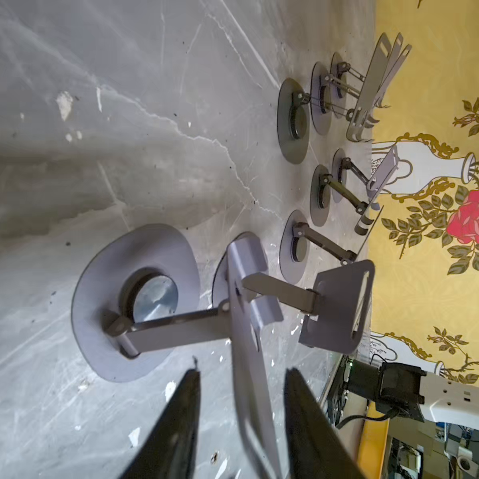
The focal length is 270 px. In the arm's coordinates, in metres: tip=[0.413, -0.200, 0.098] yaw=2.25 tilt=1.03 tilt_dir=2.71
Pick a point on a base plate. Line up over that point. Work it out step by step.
Base plate: pixel (293, 147)
Spot straight below the gripper: (121, 333)
Offset right in the image ≈ 0.214 m
Offset up in the image ≈ 0.124 m
Image right, in the arm's axes = (cos(yaw), sin(yaw)) = (cos(2.25), sin(2.25)) = (-0.628, 0.778)
Image up, in the arm's axes = (-sin(yaw), cos(yaw)) = (-0.778, -0.628)
Move = offset right · image right + offset up · image up = 0.214 · (-0.628, 0.778) + 0.124 · (-0.778, -0.628) = (-0.231, 0.089) m
New position = tip + move = (0.413, -0.200) + (-0.231, 0.089) = (0.182, -0.111) m
Length of the move = √((-0.231)² + 0.089²) = 0.248 m
Lined up before the move (within 0.02 m)? 0.248 ≥ 0.02, so no
